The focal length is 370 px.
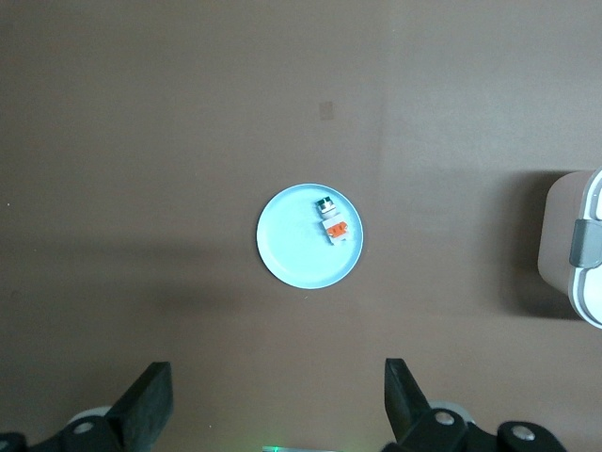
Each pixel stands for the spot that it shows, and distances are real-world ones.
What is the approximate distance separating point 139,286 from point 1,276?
10.73 inches

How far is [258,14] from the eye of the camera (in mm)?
594

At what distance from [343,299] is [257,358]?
19.9 cm

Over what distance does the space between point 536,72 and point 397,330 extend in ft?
1.602

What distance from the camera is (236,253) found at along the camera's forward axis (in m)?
0.656

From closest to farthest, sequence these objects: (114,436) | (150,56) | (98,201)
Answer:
1. (114,436)
2. (150,56)
3. (98,201)

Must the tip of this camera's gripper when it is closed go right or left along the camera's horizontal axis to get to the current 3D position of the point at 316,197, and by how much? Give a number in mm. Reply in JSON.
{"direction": "right", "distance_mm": 31}

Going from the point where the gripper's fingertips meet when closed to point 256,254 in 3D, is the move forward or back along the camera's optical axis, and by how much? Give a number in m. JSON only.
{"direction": "forward", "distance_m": 0.490}

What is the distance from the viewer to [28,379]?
72.0 centimetres

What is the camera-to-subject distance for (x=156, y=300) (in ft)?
2.229

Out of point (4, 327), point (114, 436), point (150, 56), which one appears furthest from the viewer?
point (4, 327)

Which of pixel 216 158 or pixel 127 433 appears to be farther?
pixel 216 158

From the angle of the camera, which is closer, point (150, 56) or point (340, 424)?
point (150, 56)

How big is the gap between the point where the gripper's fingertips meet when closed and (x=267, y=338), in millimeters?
535

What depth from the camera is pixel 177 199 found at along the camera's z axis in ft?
2.126

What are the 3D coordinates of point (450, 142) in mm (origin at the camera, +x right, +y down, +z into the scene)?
(243, -145, 607)

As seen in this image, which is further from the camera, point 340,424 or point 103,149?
point 340,424

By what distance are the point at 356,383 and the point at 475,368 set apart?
0.220 m

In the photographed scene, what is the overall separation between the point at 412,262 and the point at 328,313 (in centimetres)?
17.5

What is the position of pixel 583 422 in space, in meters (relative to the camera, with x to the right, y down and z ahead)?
(0.511, 0.353, 0.665)

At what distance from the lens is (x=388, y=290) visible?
65.0cm

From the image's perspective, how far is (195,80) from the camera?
0.615m

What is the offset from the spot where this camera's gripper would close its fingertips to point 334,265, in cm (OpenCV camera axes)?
(6.3, 0.0, 48.0)

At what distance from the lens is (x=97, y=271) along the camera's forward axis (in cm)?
67.8

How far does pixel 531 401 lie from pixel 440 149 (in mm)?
493

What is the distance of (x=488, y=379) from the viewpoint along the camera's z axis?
2.178 feet

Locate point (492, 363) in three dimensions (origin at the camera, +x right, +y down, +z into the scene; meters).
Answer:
(0.342, 0.244, 0.659)
